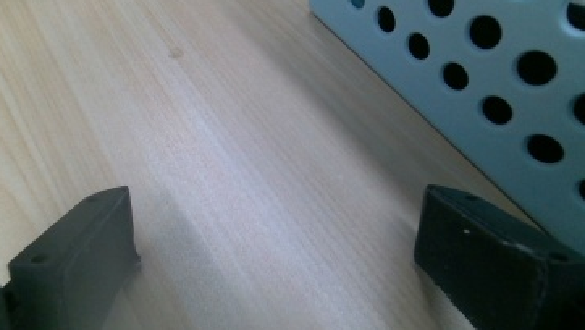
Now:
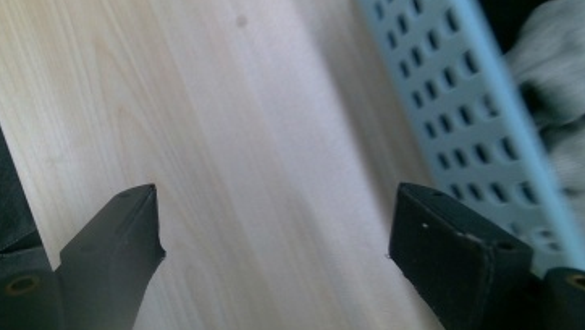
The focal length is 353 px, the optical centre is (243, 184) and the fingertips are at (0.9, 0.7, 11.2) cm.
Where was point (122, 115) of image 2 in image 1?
out of view
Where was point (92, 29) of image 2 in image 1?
out of view
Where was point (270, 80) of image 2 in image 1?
[223, 107]
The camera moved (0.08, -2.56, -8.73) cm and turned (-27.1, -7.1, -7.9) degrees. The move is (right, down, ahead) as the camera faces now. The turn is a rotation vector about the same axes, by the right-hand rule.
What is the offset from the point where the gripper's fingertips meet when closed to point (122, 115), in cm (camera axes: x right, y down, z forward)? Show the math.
In image 1: out of view, so can't triangulate
Depth ≈ 19.5 cm
Right of the camera = (x − centre x) × depth ÷ focal length = (122 − 243) × 19.5 ÷ 353 = -6.7 cm
Down from the camera = (y − centre y) × depth ÷ focal length = (115 − 184) × 19.5 ÷ 353 = -3.8 cm
From the fingertips = (right, down, depth) − fingertips = (-6.7, -3.8, 19.5) − (0.9, 0.7, 11.2) = (-7.6, -4.5, 8.3) cm
Would closing now pinch that exact spot? no
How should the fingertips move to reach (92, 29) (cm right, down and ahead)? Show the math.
In image 1: out of view, so can't triangulate
Depth ≈ 19.9 cm
Right of the camera = (x − centre x) × depth ÷ focal length = (92 − 243) × 19.9 ÷ 353 = -8.5 cm
Down from the camera = (y − centre y) × depth ÷ focal length = (29 − 184) × 19.9 ÷ 353 = -8.7 cm
From the fingertips = (right, down, depth) − fingertips = (-8.5, -8.7, 19.9) − (0.9, 0.7, 11.2) = (-9.4, -9.4, 8.7) cm
Would closing now pinch that exact spot? no
